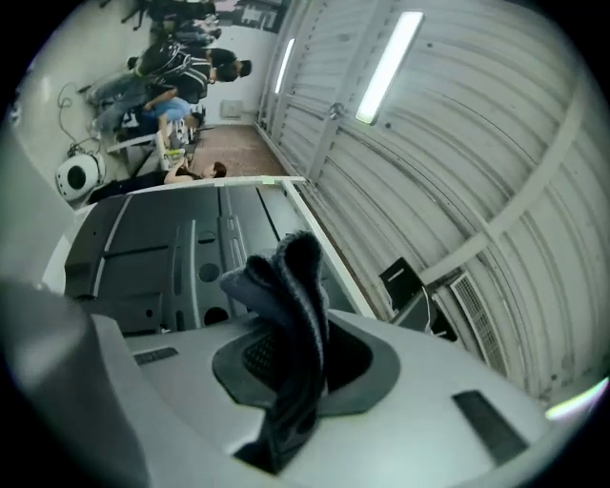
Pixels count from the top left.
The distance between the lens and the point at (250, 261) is 7.5 cm.
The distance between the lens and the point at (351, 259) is 161.6 cm.
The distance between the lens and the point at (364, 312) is 48.3 cm.
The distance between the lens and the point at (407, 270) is 32.0 cm.
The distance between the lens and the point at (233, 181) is 77.3 cm.
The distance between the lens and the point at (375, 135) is 132.2 cm.
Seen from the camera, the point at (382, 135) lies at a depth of 124.2 cm.
